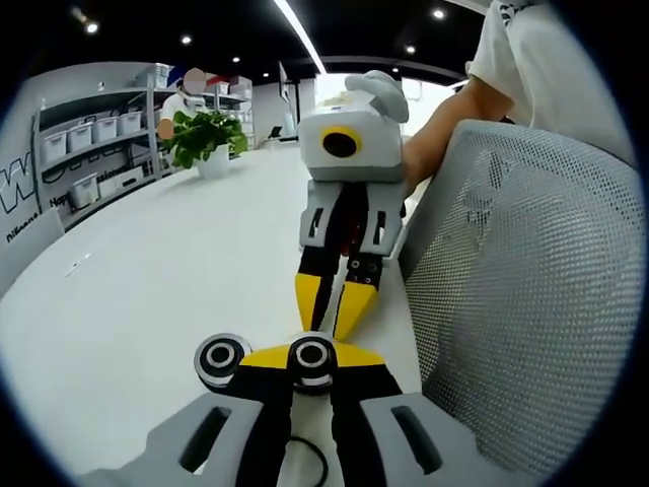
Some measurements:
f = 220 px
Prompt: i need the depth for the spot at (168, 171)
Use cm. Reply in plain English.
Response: I'd say 203.2 centimetres.

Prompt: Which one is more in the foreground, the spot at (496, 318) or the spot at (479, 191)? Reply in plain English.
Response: The spot at (496, 318) is closest.

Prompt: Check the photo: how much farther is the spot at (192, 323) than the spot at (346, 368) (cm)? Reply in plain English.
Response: About 7.4 centimetres further away.

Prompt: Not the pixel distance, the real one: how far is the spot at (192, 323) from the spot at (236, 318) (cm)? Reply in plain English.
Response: Roughly 4.4 centimetres in a straight line.

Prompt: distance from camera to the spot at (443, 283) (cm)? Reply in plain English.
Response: 17.8 centimetres, roughly.

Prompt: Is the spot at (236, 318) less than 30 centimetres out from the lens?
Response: Yes.

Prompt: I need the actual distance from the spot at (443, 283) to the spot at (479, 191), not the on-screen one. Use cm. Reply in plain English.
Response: approx 9.6 centimetres

